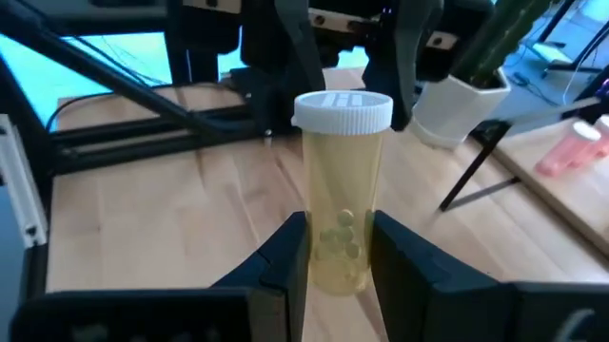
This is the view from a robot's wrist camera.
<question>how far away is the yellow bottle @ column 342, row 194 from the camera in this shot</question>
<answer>about 0.090 metres</answer>
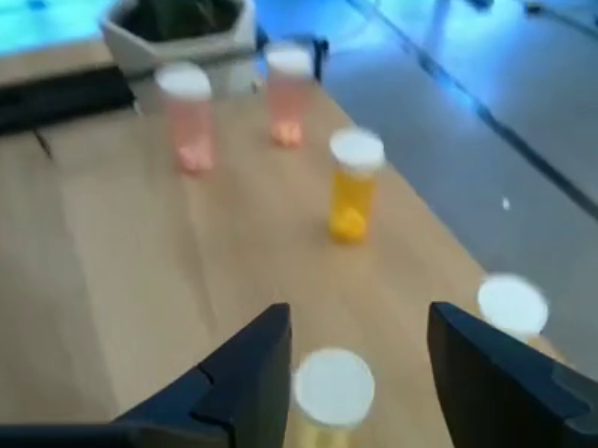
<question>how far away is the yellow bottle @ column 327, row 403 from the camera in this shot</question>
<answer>about 0.151 metres</answer>
